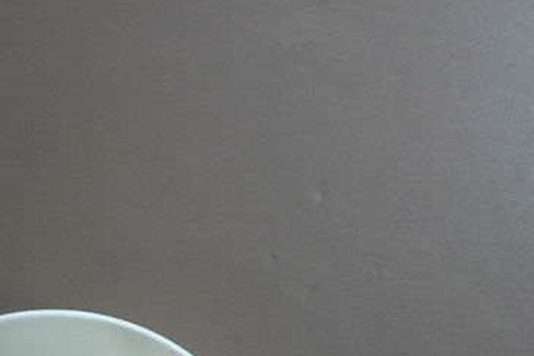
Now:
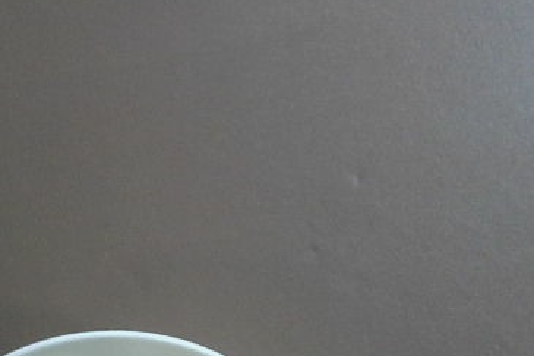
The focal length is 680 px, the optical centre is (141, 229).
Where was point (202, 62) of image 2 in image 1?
[187, 72]
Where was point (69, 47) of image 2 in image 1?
[64, 45]
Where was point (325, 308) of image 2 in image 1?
[278, 312]
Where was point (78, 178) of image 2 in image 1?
[60, 168]
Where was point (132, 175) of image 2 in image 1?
[111, 170]
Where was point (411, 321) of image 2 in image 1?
[357, 332]
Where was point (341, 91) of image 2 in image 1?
[314, 112]
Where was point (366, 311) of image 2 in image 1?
[316, 319]
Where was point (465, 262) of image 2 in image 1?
[413, 283]
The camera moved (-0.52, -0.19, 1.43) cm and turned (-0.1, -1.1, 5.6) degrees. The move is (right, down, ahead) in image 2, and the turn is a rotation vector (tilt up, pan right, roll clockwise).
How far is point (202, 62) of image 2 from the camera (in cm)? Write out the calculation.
Same point in image 1: (187, 72)
Lens distortion: small
With the camera's turn undone = (187, 72) rotated by (0.1, 1.1, -5.6) degrees = (184, 66)
Disparity in x = 184 - 202 = -18 px
Pixels from centre = 184 - 141 = 43 px
Depth = (focal length · move right - pixels from centre · move ahead) / disparity = (680 · (-0.52) - 43 · 1.43) / (-18) = (-353.6 - 61.49) / (-18) = -415.09 / (-18) = 23.1 cm
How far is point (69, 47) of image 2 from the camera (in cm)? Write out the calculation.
Same point in image 1: (64, 45)
Lens distortion: small
With the camera's turn undone = (64, 45) rotated by (0.1, 1.1, -5.6) degrees = (60, 52)
Disparity in x = 60 - 69 = -9 px, too small to triangulate
Depth by eye ≈ 23.1 cm
